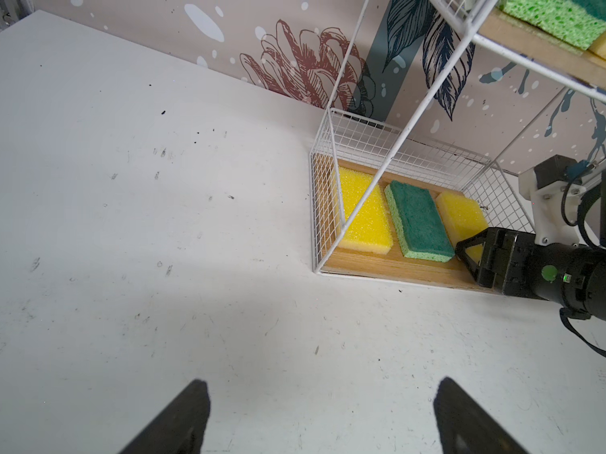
> How much approach distance remains between the fingertips and the green sponge @ [422, 237]? Roughly is fine.
26 centimetres
> my fingertips and the yellow sponge @ [462, 216]: how far apart? Roughly is fine.
40 centimetres
> How far laterally do the gripper fingers have to travel to be aligned with the green sponge @ [422, 237]? Roughly is fine.
14 centimetres to the right
